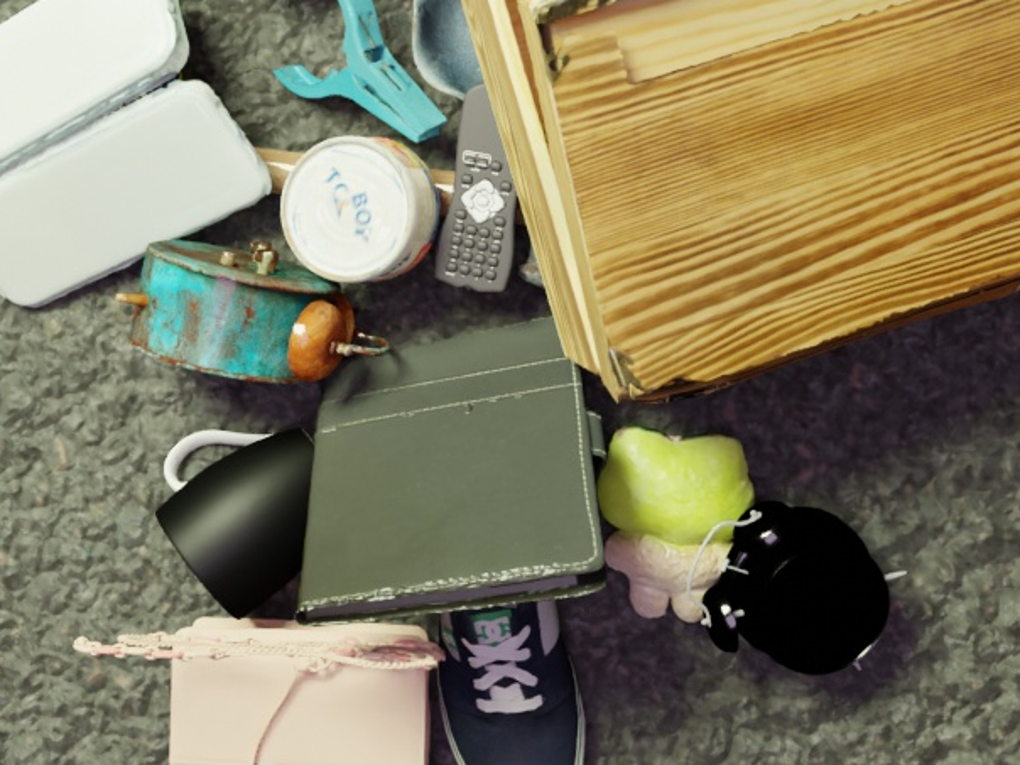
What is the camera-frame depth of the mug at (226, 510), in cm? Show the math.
Edge pixels: (237, 434), (237, 618)
Real size across the view ≈ 11.2 cm
Size in pixels = 618 - 434 = 184 px
Focal length ≈ 1550 px
Depth = focal length * real size / size in pixels = 1550 * 11.2 / 184 = 94.3 cm
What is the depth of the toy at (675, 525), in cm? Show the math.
Edge pixels: (687, 437), (687, 622)
Real size across the view ≈ 10.9 cm
Size in pixels = 622 - 437 = 185 px
Depth = focal length * real size / size in pixels = 1550 * 10.9 / 185 = 91.3 cm
